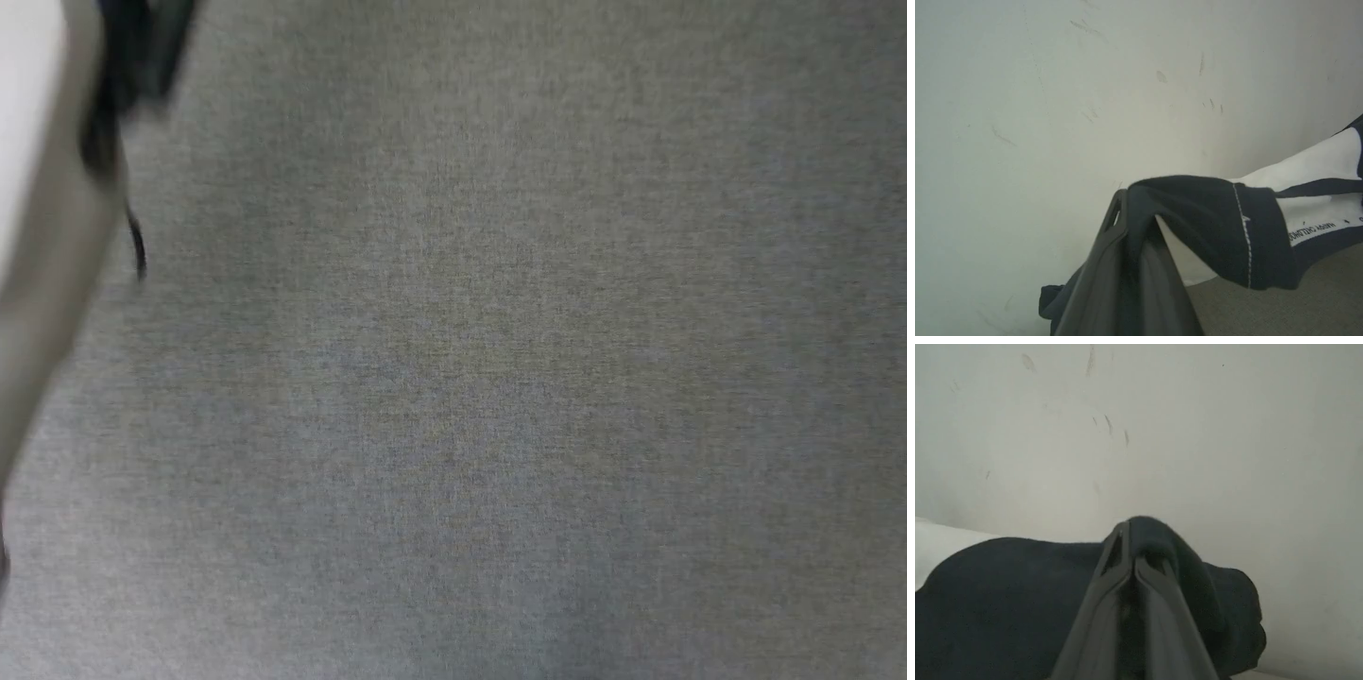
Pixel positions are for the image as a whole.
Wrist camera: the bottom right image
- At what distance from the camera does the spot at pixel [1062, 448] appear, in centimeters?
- 28.1 cm
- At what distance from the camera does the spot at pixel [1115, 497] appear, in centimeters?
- 30.0 cm
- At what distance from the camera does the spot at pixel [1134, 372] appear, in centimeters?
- 22.6 cm
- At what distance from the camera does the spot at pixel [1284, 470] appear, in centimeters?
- 24.3 cm
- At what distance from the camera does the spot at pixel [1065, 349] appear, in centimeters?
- 23.0 cm
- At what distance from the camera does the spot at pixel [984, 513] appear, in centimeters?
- 36.0 cm
